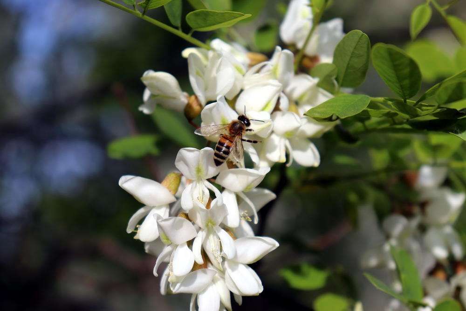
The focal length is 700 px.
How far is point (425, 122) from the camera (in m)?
0.19
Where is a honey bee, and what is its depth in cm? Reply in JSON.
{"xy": [229, 138], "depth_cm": 18.3}
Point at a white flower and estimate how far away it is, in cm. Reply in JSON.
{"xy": [212, 235], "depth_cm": 18.1}
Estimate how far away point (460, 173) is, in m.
0.25
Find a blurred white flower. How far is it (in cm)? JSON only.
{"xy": [162, 92], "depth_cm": 19.7}
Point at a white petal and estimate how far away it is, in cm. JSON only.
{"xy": [146, 190], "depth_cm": 18.5}
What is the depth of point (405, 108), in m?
0.18
